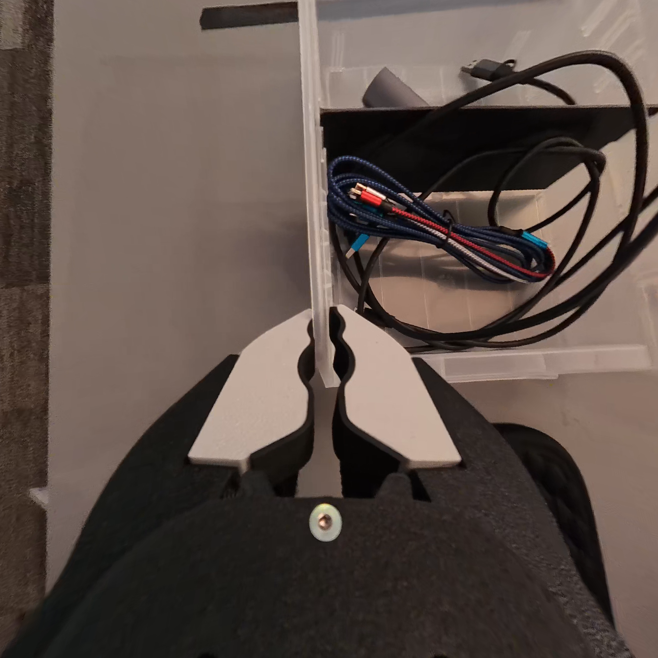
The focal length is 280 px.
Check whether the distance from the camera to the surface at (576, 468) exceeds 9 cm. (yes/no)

Yes.

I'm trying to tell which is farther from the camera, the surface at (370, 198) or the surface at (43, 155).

The surface at (43, 155).

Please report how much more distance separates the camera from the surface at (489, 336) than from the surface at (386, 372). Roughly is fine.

10 cm.

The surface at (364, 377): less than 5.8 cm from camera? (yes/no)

No.

